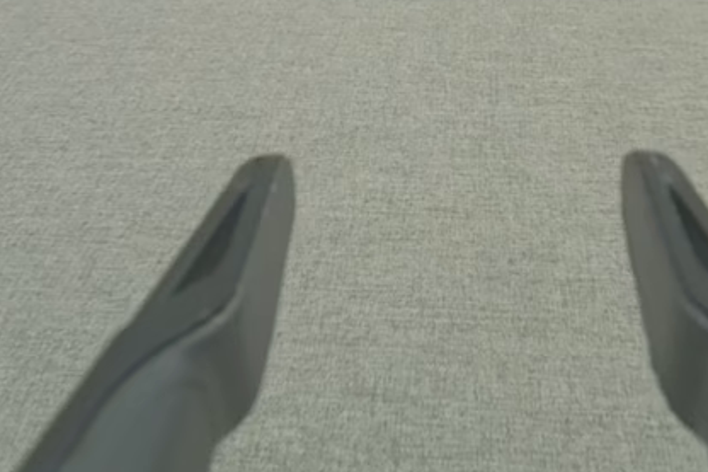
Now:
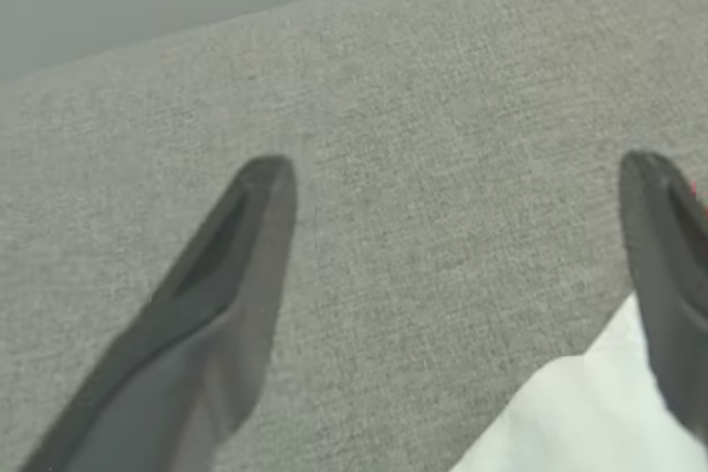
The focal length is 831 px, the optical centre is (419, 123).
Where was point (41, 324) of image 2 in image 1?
[209, 36]
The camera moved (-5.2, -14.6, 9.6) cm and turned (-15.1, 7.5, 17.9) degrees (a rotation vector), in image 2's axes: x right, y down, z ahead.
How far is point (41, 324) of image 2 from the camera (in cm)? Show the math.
Same point in image 1: (209, 36)
Lens distortion: small
With the camera's turn undone = (209, 36) rotated by (15.1, -7.5, -17.9) degrees = (20, -107)
Disparity in y = -107 - 324 = -431 px
Pixels from centre = -107 - 123 = -230 px
Depth = (focal length * move down - pixels from centre * move ahead) / disparity = (831 * (-14.6) - (-230) * 9.6) / (-431) = (-12132.6 - (-2208)) / (-431) = -9924.6 / (-431) = 23.0 cm
